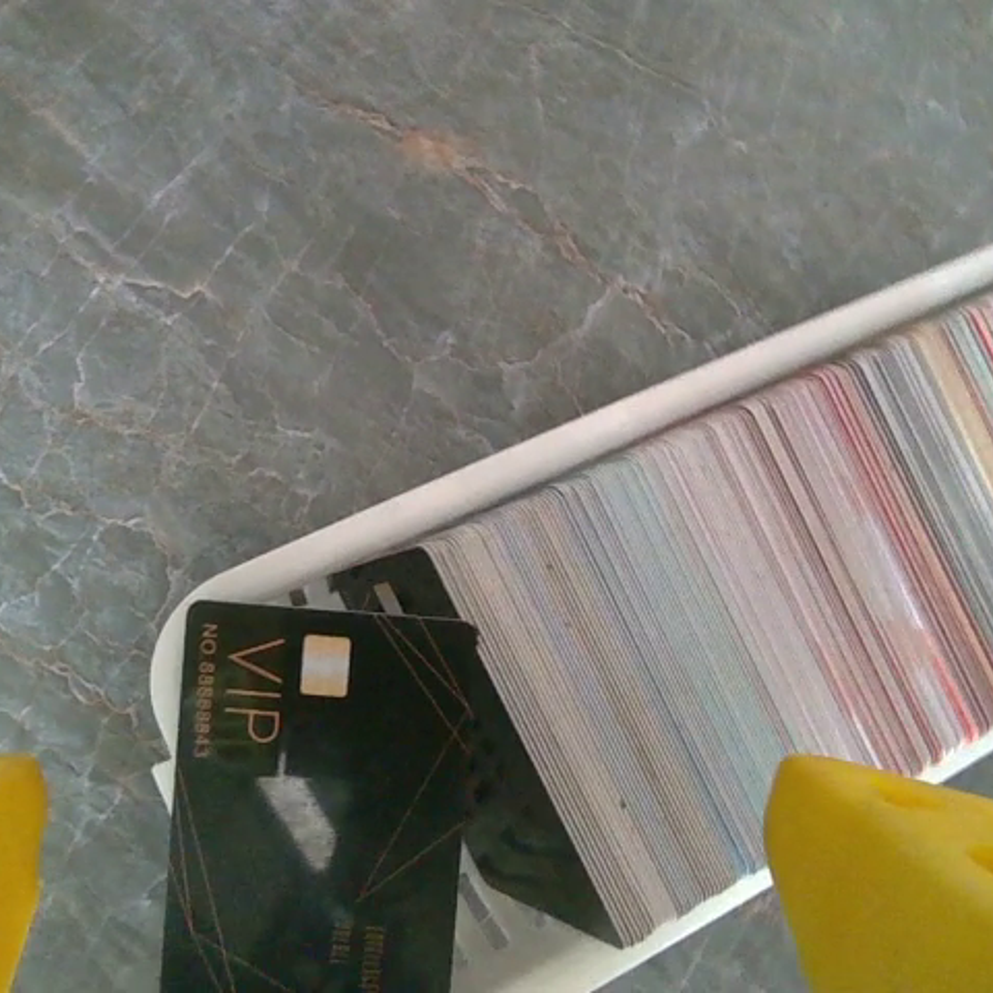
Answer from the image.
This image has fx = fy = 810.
If the arm must grab whichever item is horizontally nearer the right edge of the image, which does it take, the black card at (307, 768) or the credit cards at (772, 582)? -> the credit cards
If this photo were printed on thin paper and viewed through the back against a light, would the black card at (307, 768) appear to the left or right of the credit cards at (772, 582)? -> right
If you read the image row by row starting at the bottom edge, which of the black card at (307, 768) or the credit cards at (772, 582) comes up first? -> the black card
